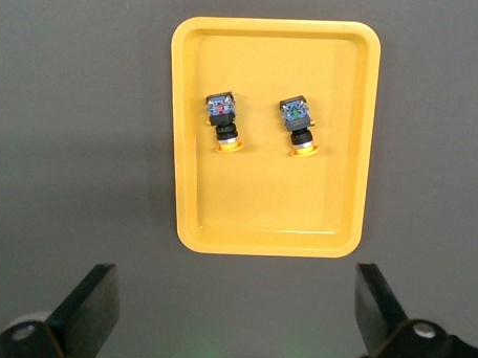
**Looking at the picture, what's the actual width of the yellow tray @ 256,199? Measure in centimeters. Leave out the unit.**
26.2

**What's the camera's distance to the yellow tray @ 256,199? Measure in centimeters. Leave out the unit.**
59.9

